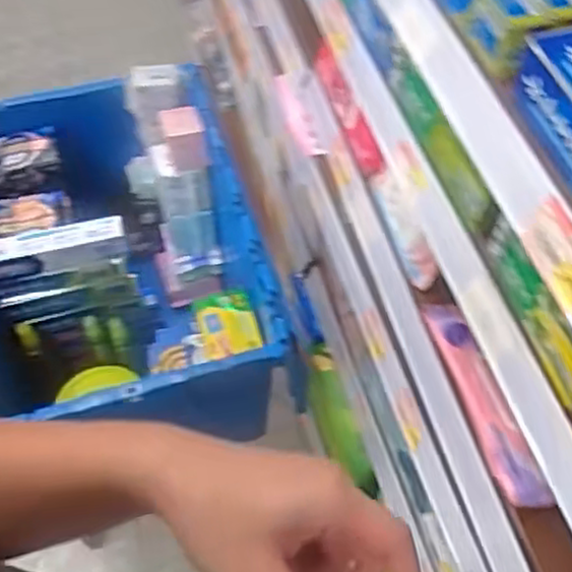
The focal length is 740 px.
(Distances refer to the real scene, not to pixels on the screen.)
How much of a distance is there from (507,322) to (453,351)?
0.170 meters

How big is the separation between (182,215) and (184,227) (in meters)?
0.027

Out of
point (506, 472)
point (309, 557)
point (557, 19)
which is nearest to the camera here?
point (309, 557)

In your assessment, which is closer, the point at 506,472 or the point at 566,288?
the point at 566,288

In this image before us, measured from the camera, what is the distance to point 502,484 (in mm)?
678

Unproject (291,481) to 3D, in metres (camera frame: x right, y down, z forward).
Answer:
(0.004, 0.101, 0.396)

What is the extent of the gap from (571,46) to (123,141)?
3.570 ft

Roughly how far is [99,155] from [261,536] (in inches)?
45.63

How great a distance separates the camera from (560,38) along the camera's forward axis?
0.458 metres

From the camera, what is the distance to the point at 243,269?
4.547ft

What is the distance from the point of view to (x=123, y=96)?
1.323 meters

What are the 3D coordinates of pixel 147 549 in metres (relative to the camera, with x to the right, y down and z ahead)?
(-0.284, 0.547, 1.623)

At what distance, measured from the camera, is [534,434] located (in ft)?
1.850

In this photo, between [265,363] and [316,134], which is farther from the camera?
[316,134]

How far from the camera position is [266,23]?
4.784 ft

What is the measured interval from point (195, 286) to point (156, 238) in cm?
14.6

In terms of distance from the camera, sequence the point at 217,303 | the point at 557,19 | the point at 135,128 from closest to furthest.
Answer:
the point at 557,19 < the point at 217,303 < the point at 135,128

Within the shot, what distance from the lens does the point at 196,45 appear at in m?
2.464

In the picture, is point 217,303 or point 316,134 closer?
point 217,303

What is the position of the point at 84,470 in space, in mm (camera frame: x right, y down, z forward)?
(-109, 100, 424)

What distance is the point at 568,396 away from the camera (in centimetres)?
53.5

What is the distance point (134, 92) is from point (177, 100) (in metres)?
0.077

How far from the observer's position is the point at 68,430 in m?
0.446
